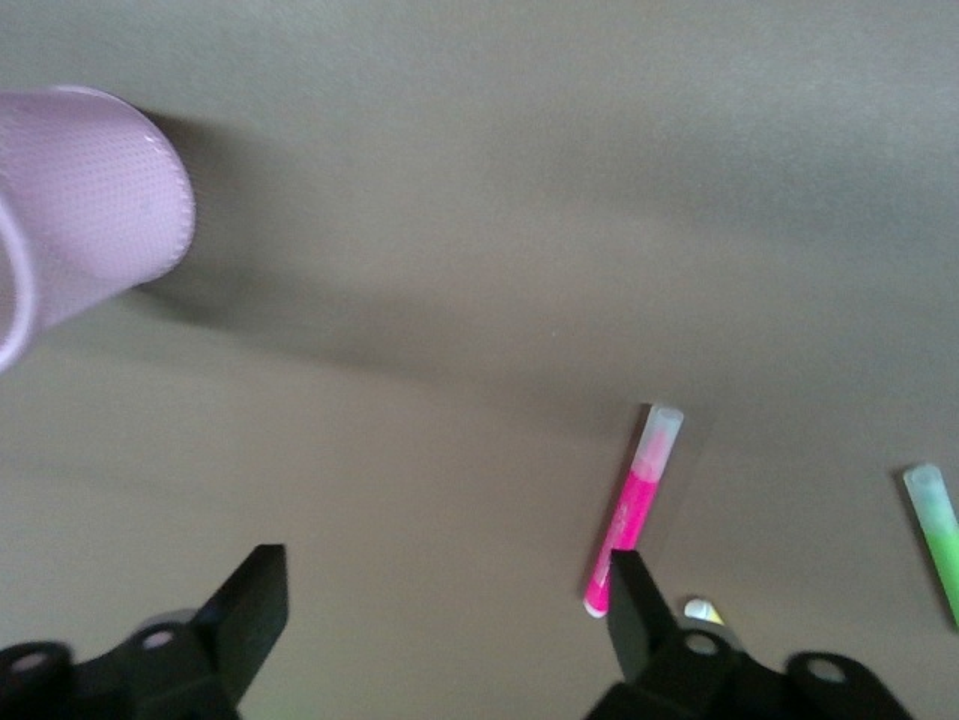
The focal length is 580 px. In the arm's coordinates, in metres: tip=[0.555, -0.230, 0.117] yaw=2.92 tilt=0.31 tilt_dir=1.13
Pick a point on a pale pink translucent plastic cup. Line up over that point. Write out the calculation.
Pale pink translucent plastic cup: pixel (95, 183)
Going straight down, the gripper lands at: (479, 398)
Error right in the image: about -0.120 m
Error up in the image: about 0.106 m
Image right, in the arm's axes = (cos(yaw), sin(yaw)) = (cos(2.92), sin(2.92)) = (-0.976, 0.220)
Image up, in the arm's axes = (-sin(yaw), cos(yaw)) = (-0.220, -0.976)
Move = error right * image right + error up * image up = -0.120 * (-0.976, 0.220) + 0.106 * (-0.220, -0.976) = (0.094, -0.130) m
Target = tip + move = (0.555, -0.230) + (0.094, -0.130) = (0.649, -0.360) m
Distance to move = sqrt(0.094^2 + (-0.130)^2) = 0.160 m
Lined up to begin with (within 0.02 m)? 0.160 >= 0.02, so no
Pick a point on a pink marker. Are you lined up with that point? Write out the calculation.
Pink marker: pixel (661, 431)
Going straight down, the gripper lands at: (479, 398)
Error right in the image: about 0.086 m
Error up in the image: about -0.012 m
Image right, in the arm's axes = (cos(yaw), sin(yaw)) = (cos(2.92), sin(2.92)) = (-0.976, 0.220)
Image up, in the arm's axes = (-sin(yaw), cos(yaw)) = (-0.220, -0.976)
Move = error right * image right + error up * image up = 0.086 * (-0.976, 0.220) + (-0.012) * (-0.220, -0.976) = (-0.081, 0.031) m
Target = tip + move = (0.555, -0.230) + (-0.081, 0.031) = (0.474, -0.199) m
Distance to move = sqrt((-0.081)^2 + 0.031^2) = 0.087 m
Lined up (within 0.02 m)? 0.087 >= 0.02, so no
